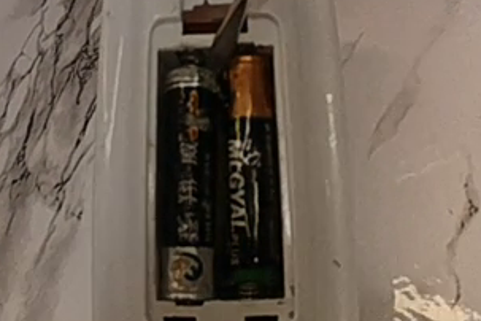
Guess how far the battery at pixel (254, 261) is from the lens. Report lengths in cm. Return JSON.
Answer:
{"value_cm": 8.3}
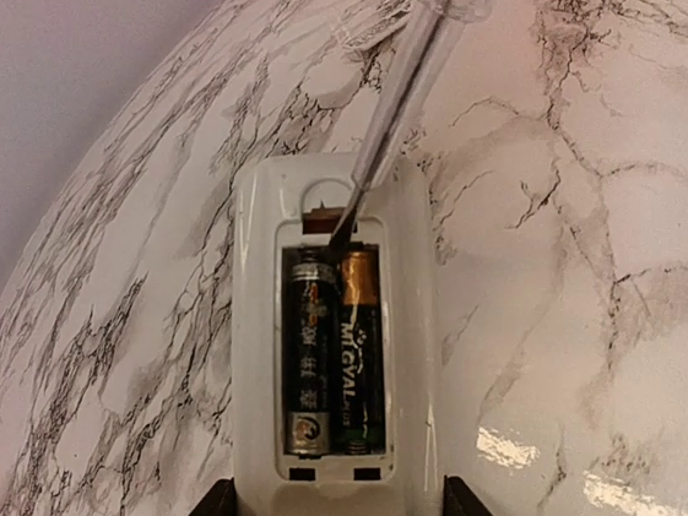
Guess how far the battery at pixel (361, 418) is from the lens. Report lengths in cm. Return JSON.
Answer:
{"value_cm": 8.3}
